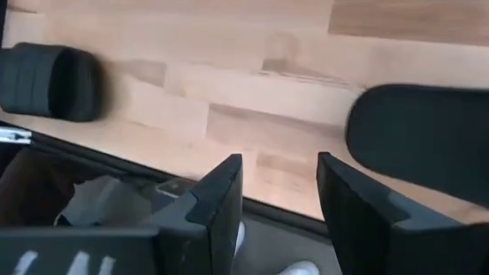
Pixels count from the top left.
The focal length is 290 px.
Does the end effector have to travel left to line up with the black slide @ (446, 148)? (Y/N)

N

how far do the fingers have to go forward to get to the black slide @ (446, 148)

10.9cm

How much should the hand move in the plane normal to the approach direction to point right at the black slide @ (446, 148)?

14.0cm to the right, 4.9cm down

